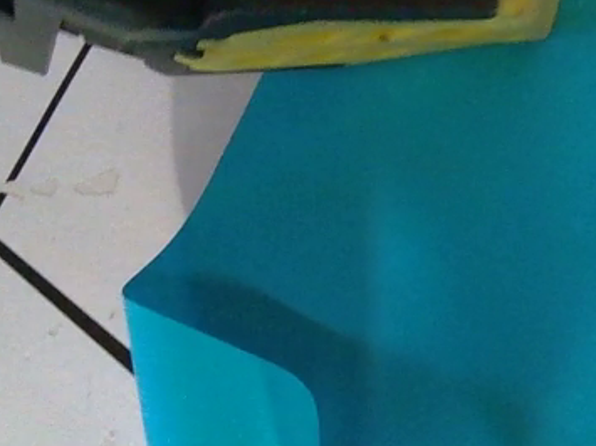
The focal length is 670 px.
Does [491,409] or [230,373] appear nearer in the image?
[491,409]

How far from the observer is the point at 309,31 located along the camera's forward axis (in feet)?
0.278

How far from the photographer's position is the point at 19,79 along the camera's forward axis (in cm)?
20.6

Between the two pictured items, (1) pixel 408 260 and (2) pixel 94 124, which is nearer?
(1) pixel 408 260

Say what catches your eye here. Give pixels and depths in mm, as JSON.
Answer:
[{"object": "sheet", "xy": [489, 262], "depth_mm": 106}]

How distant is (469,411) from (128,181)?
10.2 centimetres

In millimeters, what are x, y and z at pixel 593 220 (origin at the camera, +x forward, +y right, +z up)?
(101, 45, 0)

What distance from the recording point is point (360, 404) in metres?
0.109

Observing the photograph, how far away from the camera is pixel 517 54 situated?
0.116 m

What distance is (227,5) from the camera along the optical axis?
76 mm

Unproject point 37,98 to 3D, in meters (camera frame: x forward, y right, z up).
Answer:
(0.197, -0.075, 0.036)

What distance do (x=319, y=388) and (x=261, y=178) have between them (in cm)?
4.6

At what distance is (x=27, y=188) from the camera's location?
0.185m

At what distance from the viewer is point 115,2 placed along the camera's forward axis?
2.94 inches

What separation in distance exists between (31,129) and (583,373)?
0.162 metres

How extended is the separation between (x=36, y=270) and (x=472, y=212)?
0.376ft

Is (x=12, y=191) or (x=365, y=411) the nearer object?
(x=365, y=411)

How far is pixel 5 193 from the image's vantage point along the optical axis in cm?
19.0
